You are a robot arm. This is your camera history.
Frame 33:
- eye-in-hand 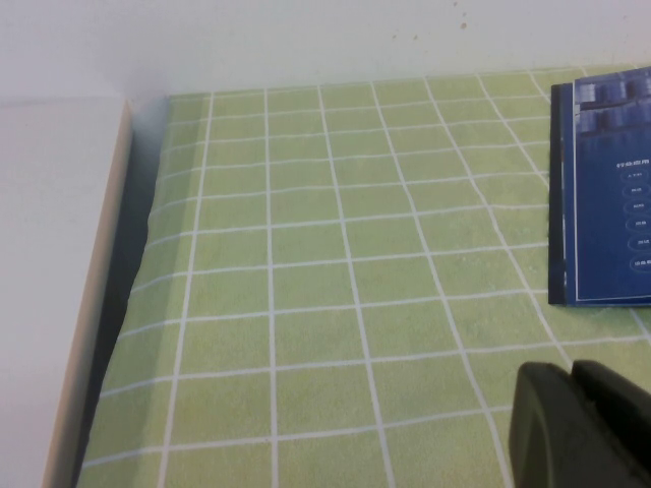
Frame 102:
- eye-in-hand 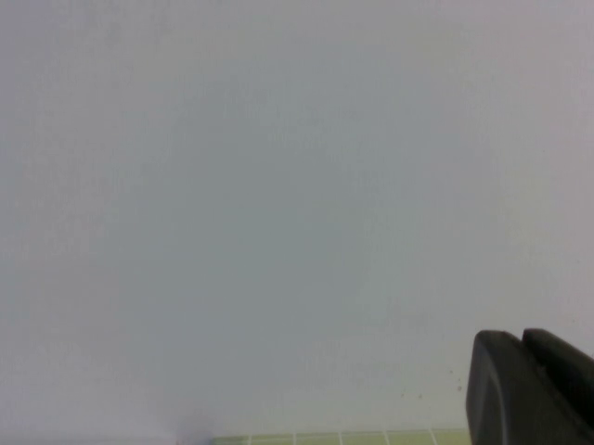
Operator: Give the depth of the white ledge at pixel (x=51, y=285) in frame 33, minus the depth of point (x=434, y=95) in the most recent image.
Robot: -0.148m
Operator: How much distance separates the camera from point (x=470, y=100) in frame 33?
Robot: 0.563m
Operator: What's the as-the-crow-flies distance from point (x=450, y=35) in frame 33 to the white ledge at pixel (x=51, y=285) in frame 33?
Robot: 0.413m
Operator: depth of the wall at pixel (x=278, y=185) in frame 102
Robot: 0.559m
